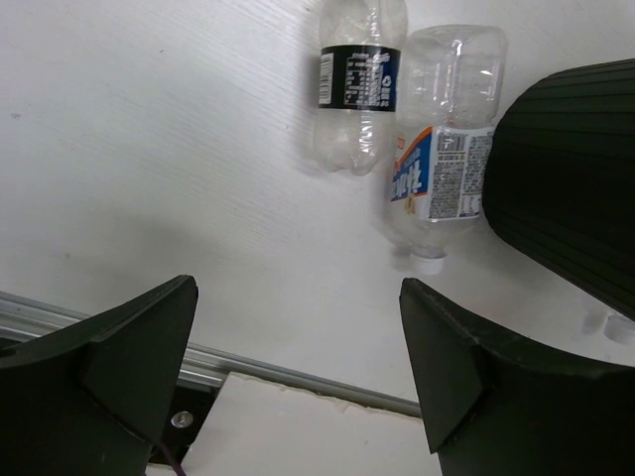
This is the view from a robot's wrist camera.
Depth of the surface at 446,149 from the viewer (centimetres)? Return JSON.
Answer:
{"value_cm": 28.4}
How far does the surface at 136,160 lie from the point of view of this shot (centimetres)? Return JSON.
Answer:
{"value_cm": 29.3}
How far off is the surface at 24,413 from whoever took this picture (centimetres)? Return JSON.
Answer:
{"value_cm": 6.2}
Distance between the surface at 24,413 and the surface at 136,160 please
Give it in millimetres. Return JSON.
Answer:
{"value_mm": 261}
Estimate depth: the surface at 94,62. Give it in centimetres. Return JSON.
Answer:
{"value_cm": 26.4}
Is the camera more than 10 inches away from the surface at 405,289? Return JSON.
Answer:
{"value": false}
